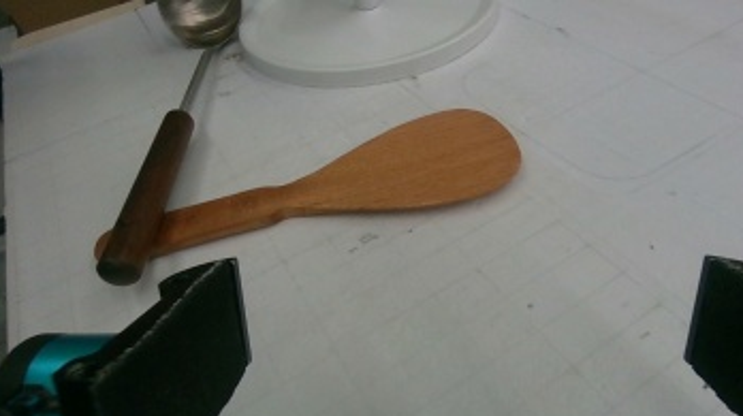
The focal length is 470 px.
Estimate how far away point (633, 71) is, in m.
0.295
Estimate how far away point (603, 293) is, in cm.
19.2
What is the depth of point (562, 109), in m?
0.277
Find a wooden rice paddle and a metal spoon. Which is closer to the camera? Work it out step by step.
Wooden rice paddle: pixel (443, 158), depth ≈ 24.8 cm
Metal spoon: pixel (208, 26), depth ≈ 37.2 cm
Comparison: 24.8 < 37.2
Closer: wooden rice paddle
